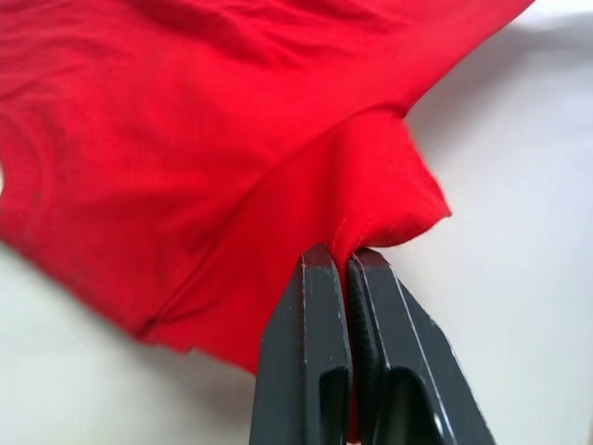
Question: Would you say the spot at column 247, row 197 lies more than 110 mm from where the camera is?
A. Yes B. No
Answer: A. Yes

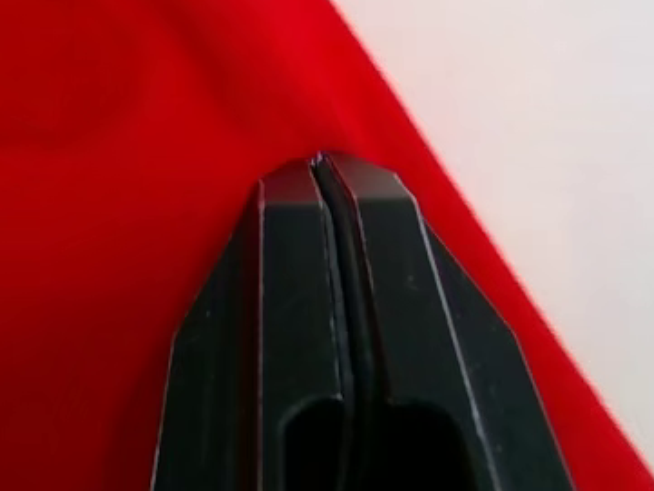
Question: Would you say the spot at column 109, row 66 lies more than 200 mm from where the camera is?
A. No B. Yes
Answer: A. No

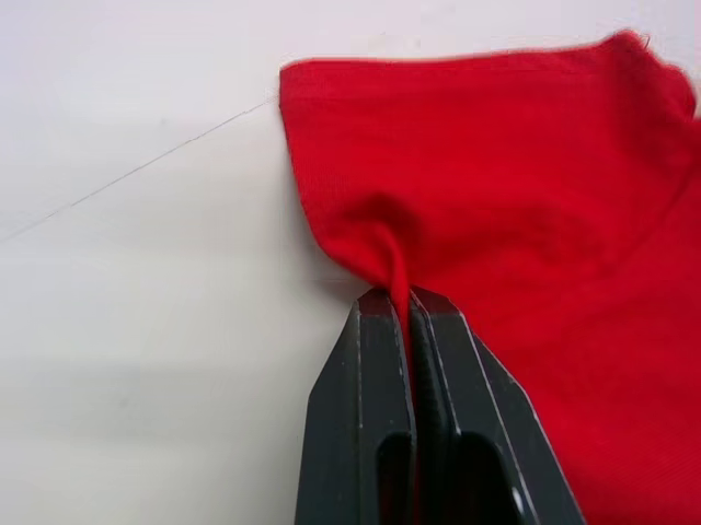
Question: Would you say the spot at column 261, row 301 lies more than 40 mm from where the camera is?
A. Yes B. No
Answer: A. Yes

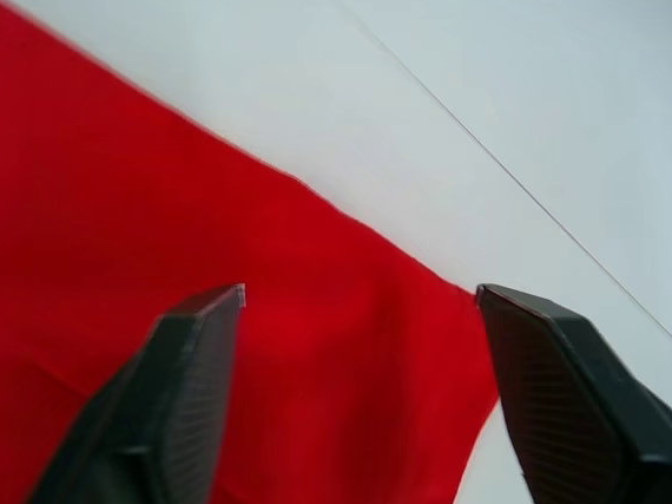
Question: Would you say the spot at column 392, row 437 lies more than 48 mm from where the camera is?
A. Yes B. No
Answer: A. Yes

